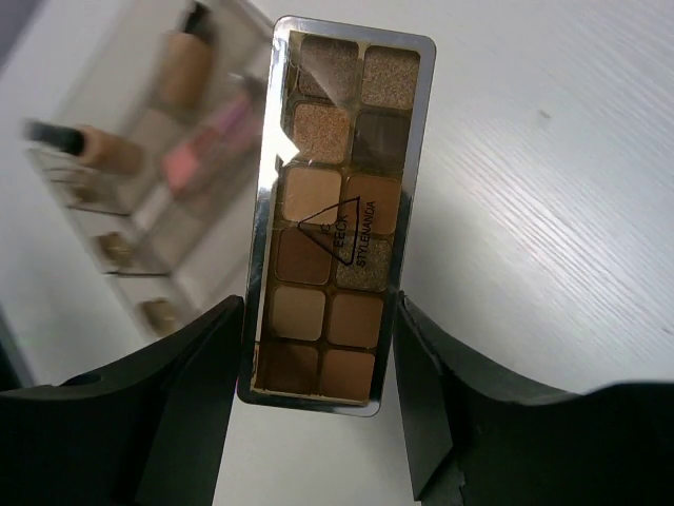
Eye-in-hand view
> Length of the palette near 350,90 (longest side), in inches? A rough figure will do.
Approximately 5 in
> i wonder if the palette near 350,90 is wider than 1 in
Yes
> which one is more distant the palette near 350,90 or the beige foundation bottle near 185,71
The beige foundation bottle
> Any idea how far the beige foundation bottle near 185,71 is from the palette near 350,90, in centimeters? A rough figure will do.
Approximately 28 cm
